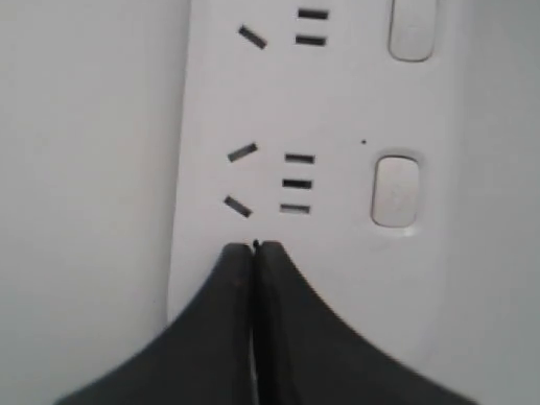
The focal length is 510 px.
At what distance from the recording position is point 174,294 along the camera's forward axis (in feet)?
0.445

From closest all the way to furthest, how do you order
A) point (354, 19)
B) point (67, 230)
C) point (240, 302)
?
point (240, 302), point (354, 19), point (67, 230)

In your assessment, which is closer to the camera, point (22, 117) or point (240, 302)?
point (240, 302)

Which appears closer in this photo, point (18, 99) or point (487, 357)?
point (18, 99)

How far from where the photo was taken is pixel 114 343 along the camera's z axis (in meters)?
0.156

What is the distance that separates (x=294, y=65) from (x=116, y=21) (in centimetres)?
5.5

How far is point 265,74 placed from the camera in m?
0.128

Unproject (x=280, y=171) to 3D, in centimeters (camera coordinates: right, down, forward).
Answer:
(0.3, -0.8, 13.1)

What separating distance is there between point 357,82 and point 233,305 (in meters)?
0.070

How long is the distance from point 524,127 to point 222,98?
94 millimetres

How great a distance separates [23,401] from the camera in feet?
0.510

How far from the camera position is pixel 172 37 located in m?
0.146

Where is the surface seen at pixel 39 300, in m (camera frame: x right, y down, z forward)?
(-0.068, 0.029, 0.152)

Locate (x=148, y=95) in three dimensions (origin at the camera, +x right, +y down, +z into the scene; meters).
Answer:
(-0.035, -0.031, 0.147)

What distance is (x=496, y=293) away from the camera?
6.54 inches

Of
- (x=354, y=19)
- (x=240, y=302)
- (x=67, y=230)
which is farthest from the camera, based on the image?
(x=67, y=230)

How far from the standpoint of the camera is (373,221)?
5.35 inches

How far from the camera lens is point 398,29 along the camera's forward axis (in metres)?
0.130

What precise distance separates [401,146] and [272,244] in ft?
0.147

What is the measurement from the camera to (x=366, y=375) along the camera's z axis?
0.219ft

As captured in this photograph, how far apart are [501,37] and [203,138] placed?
0.096 metres

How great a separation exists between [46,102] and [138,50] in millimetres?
30
